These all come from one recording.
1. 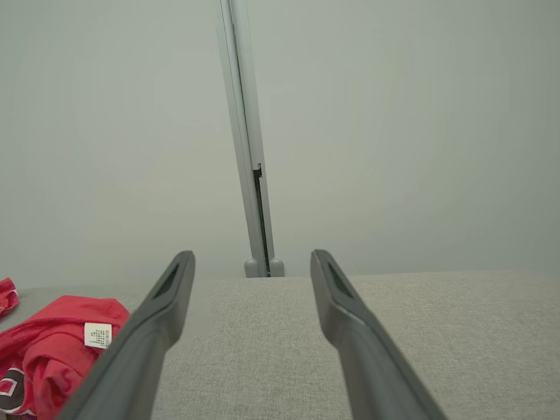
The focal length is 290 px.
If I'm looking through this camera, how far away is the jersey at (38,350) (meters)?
0.208 meters.

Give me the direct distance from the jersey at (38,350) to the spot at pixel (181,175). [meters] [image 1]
0.553 meters.

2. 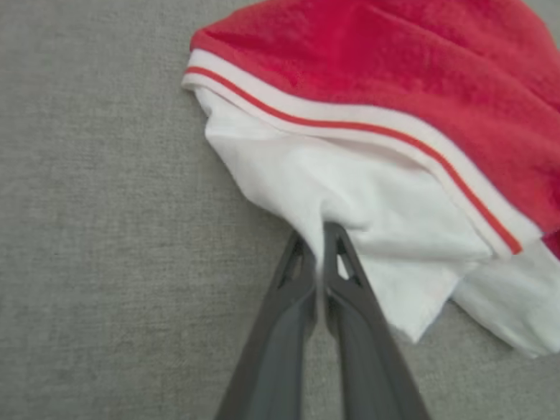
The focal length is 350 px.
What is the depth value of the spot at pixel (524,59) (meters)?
0.122 meters.

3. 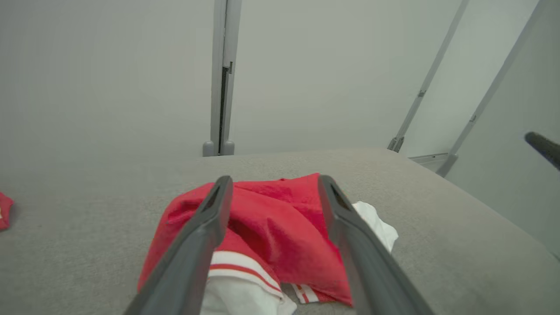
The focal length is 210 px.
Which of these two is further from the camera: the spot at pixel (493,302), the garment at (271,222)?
The spot at pixel (493,302).

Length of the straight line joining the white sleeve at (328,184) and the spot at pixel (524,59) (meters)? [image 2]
0.093 meters.

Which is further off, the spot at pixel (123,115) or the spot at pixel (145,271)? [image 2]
The spot at pixel (123,115).

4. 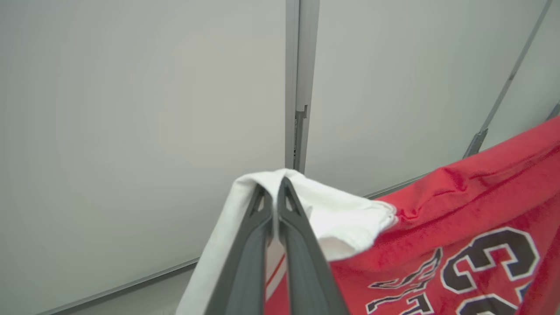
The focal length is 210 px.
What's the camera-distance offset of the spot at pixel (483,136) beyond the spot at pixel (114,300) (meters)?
0.432 meters.

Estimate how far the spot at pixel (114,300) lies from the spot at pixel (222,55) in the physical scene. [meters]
0.658 meters.

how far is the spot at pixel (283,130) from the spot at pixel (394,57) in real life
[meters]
0.345 meters.

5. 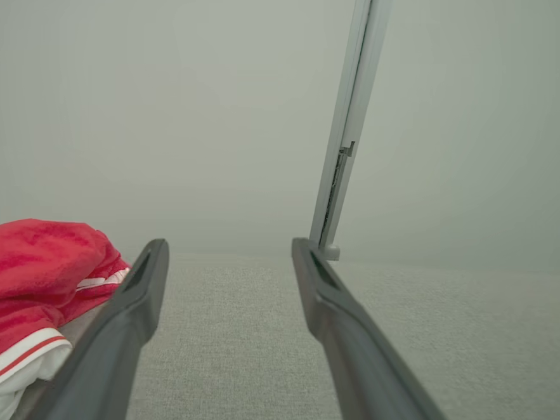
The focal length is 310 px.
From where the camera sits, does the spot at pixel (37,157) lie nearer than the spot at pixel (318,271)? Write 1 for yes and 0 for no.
0

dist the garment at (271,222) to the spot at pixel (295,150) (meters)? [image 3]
0.726 meters.

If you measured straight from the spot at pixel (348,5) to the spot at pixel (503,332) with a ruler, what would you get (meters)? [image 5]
0.606 meters.

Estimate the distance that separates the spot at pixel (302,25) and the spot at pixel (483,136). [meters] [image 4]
1.084 meters.

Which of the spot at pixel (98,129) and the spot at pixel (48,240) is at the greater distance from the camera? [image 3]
The spot at pixel (98,129).

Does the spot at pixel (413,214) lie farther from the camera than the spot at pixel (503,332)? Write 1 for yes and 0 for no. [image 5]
1

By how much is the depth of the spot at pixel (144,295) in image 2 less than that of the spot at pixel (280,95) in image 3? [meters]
0.617 meters.

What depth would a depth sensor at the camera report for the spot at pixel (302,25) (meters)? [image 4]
0.408 meters.

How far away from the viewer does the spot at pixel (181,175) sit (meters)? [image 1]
0.718 meters.

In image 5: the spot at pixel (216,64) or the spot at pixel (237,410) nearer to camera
The spot at pixel (237,410).

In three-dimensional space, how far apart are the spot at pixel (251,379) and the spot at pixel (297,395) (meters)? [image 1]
0.044 meters.

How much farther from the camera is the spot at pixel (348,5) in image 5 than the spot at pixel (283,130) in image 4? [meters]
0.117 meters.

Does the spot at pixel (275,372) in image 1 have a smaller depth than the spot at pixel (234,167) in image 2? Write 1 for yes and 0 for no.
0

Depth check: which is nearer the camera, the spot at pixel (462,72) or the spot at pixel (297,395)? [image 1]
The spot at pixel (297,395).

